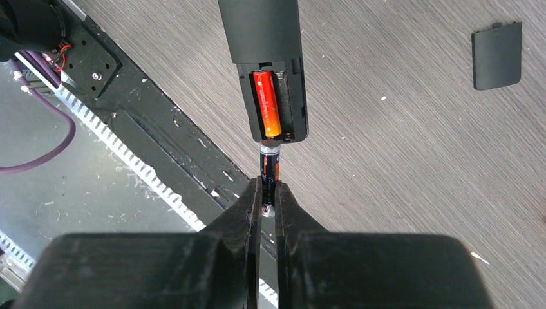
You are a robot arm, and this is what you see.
Query: Looking at this picture, how long is the battery cover? Give it in m.
Result: 0.059 metres or so.
Query: what depth is the red-orange battery at
Give it in m.
Result: Around 0.151 metres.
